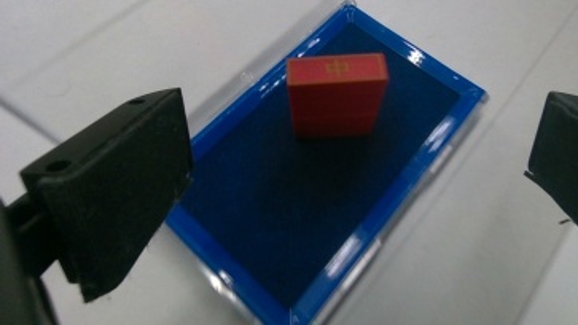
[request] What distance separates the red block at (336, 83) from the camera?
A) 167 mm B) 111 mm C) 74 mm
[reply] B) 111 mm
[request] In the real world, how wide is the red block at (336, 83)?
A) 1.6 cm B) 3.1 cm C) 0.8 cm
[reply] B) 3.1 cm
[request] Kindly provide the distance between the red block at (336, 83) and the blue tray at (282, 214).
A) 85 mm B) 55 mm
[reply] B) 55 mm
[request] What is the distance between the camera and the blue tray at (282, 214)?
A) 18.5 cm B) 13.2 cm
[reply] B) 13.2 cm
